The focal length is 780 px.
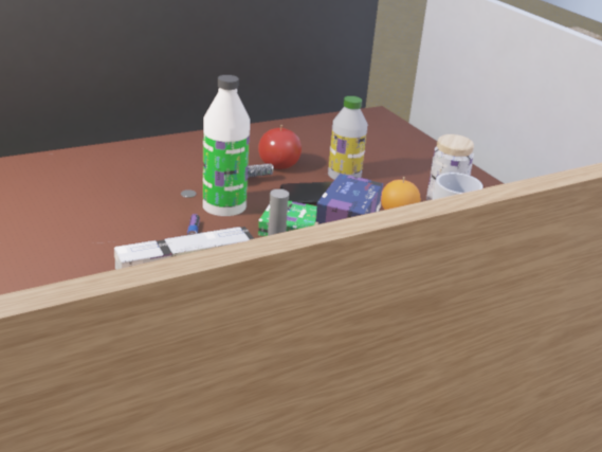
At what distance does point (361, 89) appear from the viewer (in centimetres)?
177.7

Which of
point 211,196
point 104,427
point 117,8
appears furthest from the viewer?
point 117,8

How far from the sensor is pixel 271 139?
137.0cm

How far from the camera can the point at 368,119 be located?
1.652 metres

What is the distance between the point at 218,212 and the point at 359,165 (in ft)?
0.923

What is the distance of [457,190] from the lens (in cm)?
120.7

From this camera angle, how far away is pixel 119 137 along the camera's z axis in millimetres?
1541

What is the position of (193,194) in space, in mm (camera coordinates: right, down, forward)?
(-177, -52, 1299)

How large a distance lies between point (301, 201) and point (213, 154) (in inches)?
6.96

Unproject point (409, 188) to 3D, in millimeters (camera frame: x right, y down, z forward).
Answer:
(176, -60, 1256)

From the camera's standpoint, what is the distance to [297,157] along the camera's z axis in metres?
1.388

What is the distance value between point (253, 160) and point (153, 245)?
404 mm

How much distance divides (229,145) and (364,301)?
69.4 cm

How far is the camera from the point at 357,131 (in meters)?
1.339

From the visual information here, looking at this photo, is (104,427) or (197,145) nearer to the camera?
(104,427)

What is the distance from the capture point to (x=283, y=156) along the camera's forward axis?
1.368 m
